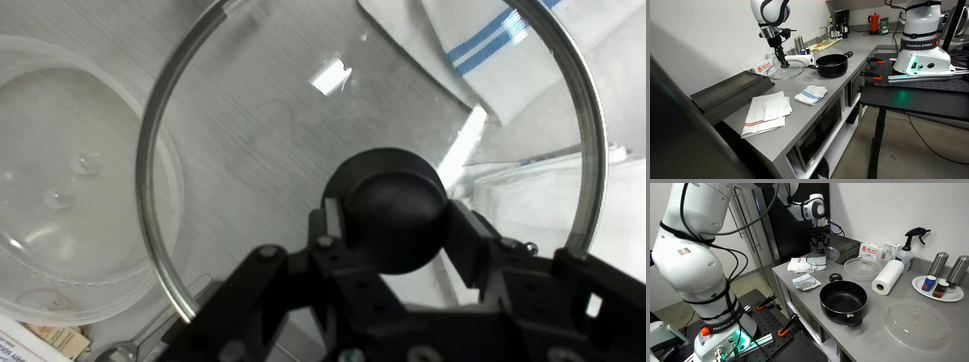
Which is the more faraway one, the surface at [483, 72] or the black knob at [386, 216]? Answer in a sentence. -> My answer is the surface at [483, 72].
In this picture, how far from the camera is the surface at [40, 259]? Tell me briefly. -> Close to 400 mm.
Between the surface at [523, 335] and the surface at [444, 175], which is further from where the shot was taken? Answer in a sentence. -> The farther one is the surface at [444, 175].
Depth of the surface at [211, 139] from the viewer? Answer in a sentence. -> It's roughly 360 mm from the lens.
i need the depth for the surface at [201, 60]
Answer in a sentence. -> That's 342 mm.
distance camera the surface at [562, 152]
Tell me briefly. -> 344 mm or so.
